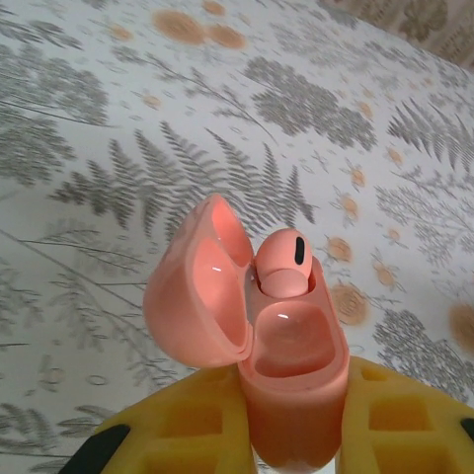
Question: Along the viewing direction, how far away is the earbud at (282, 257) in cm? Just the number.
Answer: 9.4

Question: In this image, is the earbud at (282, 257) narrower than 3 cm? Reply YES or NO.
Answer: YES

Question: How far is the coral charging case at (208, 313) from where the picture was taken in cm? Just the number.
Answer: 6.2

